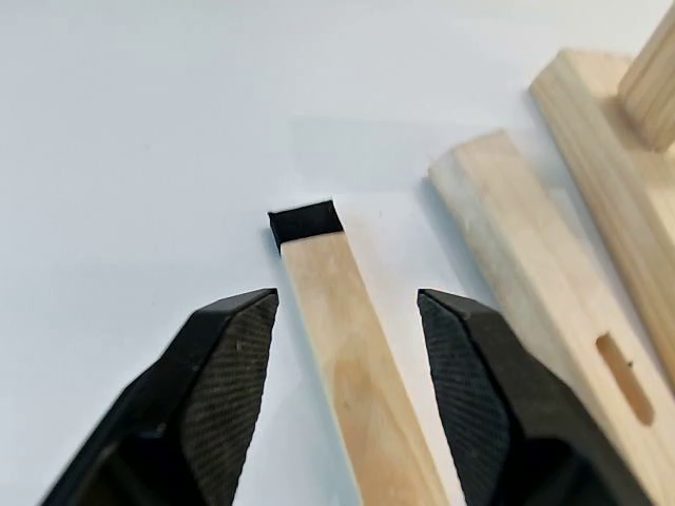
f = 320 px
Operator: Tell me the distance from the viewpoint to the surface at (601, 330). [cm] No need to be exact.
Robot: 12 centimeters
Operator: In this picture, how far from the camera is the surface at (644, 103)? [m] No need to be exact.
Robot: 0.16 meters
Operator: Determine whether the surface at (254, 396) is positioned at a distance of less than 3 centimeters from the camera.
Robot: No
